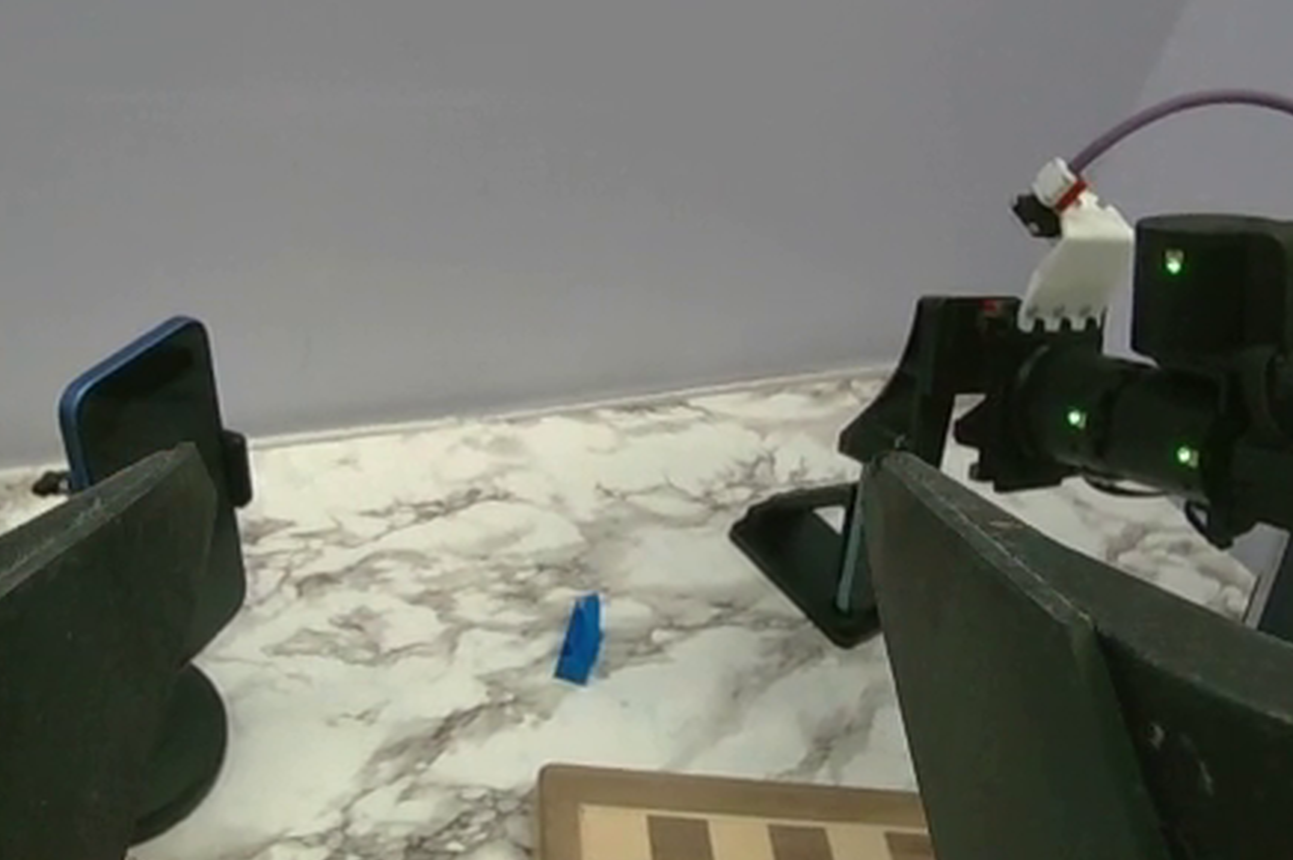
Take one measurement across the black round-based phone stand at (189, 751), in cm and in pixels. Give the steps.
Actual span ≈ 7.6 cm
Endpoints: (163, 831), (213, 682)
Span in pixels = √((213 - 163)² + (831 - 682)²) = 157 px
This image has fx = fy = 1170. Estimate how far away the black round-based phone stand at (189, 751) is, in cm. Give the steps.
Distance = focal length · actual span / span in pixels = 1170 · 7.6 / 157 = 56.6 cm
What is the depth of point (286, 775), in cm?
57.0
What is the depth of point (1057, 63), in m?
0.888
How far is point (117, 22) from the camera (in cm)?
58.5
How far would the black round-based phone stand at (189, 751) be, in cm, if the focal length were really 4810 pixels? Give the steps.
Distance = focal length · actual span / span in pixels = 4810 · 7.6 / 157 = 232.8 cm
